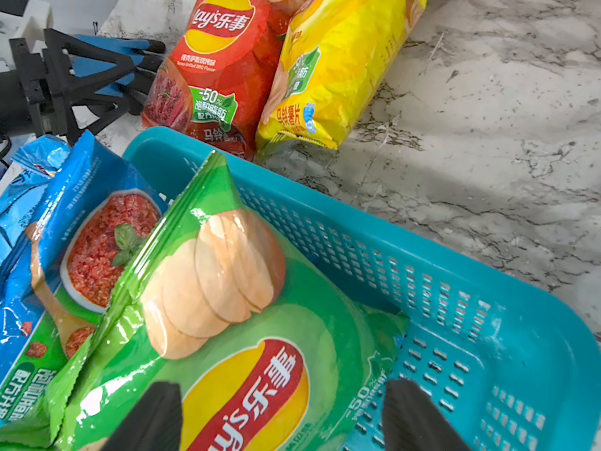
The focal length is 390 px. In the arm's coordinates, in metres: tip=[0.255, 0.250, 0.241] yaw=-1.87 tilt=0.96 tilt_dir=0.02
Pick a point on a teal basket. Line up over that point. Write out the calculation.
Teal basket: pixel (499, 350)
Where the gripper would land: (400, 387)
Offset right in the image ≈ 0.067 m
Offset up in the image ≈ 0.021 m
Image right, in the arm's axes = (cos(yaw), sin(yaw)) = (cos(-1.87), sin(-1.87)) = (-0.295, -0.956)
Image up, in the arm's axes = (-sin(yaw), cos(yaw)) = (0.956, -0.295)
Move = offset right × image right + offset up × image up = 0.067 × (-0.295, -0.956) + 0.021 × (0.956, -0.295) = (0.000, -0.070) m
New position = tip + move = (0.255, 0.250) + (0.000, -0.070) = (0.255, 0.180) m
Length of the move = √(0.000² + (-0.070)²) = 0.070 m
Lined up before moving (within 0.02 m)? 0.070 ≥ 0.02, so no
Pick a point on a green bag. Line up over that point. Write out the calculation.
Green bag: pixel (227, 319)
Where the gripper would land: (400, 387)
Offset right in the image ≈ -0.047 m
Offset up in the image ≈ 0.027 m
Image right, in the arm's axes = (cos(yaw), sin(yaw)) = (cos(-1.87), sin(-1.87)) = (-0.295, -0.956)
Image up, in the arm's axes = (-sin(yaw), cos(yaw)) = (0.956, -0.295)
Move = offset right × image right + offset up × image up = -0.047 × (-0.295, -0.956) + 0.027 × (0.956, -0.295) = (0.040, 0.037) m
New position = tip + move = (0.255, 0.250) + (0.040, 0.037) = (0.295, 0.287) m
Length of the move = √(0.040² + 0.037²) = 0.054 m
Lined up before moving (within 0.02 m)? 0.054 ≥ 0.02, so no
